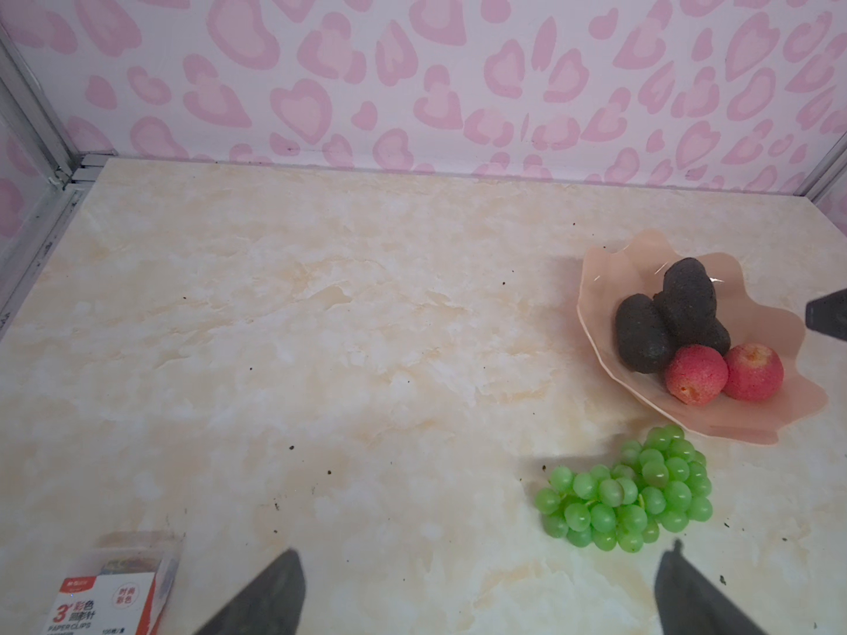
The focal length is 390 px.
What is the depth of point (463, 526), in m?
0.310
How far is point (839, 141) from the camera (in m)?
0.700
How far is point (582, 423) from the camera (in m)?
0.381
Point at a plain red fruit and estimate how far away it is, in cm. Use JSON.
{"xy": [695, 370], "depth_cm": 37.1}
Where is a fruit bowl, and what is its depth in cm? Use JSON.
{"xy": [625, 273], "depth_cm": 45.8}
